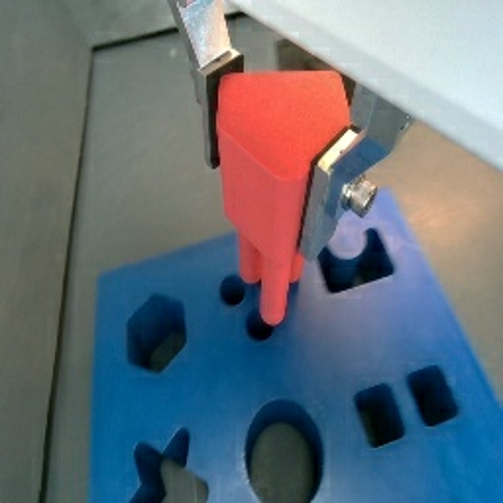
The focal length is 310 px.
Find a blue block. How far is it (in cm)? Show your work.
Location: (370, 360)
Edge pixels: (95, 346), (468, 346)
Size in pixels = 468 - 95 = 373 px
True size ≈ 23.8 cm
Depth = focal length * true size / size in pixels = 310 * 23.8 / 373 = 19.8 cm
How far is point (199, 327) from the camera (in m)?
0.205
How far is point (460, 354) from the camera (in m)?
0.185
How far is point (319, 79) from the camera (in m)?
0.135
